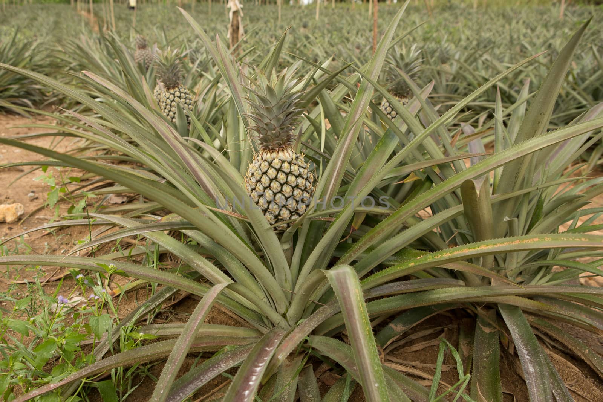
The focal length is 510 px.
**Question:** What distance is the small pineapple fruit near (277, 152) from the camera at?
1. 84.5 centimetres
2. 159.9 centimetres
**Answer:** 1.

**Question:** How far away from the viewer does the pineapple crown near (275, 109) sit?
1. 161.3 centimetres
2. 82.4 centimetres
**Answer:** 2.

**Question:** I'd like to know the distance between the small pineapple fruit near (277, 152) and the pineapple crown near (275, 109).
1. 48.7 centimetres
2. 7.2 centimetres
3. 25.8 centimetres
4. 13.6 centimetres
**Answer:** 2.

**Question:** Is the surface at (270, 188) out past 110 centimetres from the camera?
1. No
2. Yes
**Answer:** 1.

